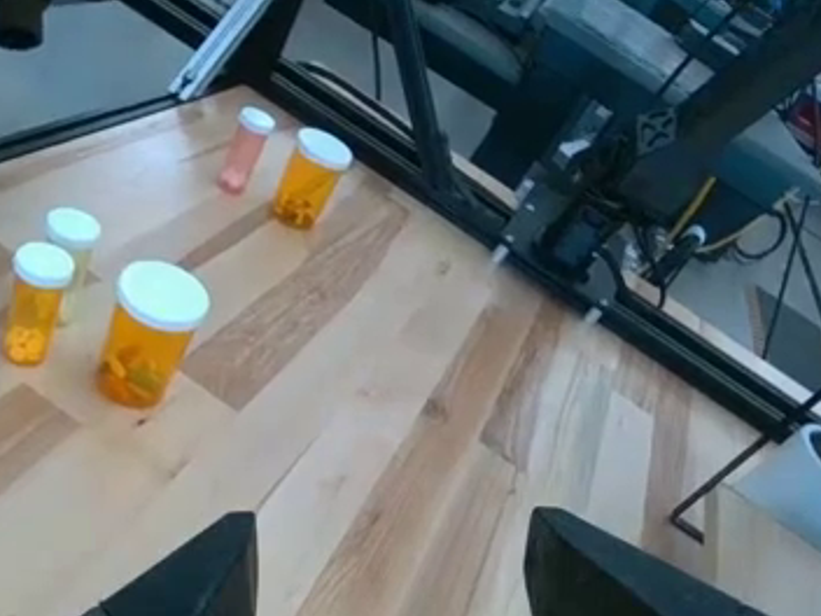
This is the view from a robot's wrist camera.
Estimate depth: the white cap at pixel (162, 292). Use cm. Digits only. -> 36.6
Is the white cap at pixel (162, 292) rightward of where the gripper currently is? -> No
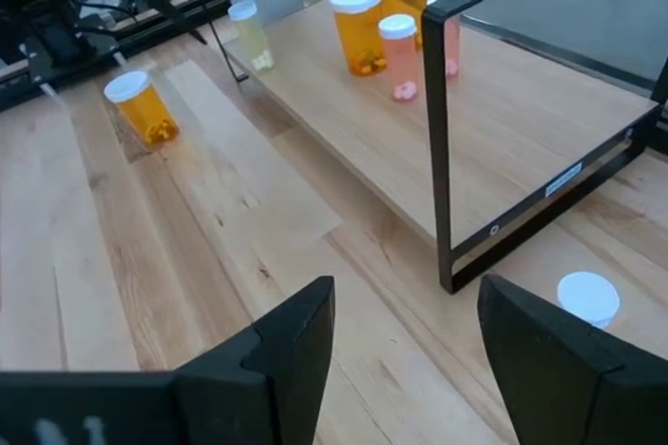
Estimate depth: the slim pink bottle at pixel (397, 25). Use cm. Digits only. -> 29.5
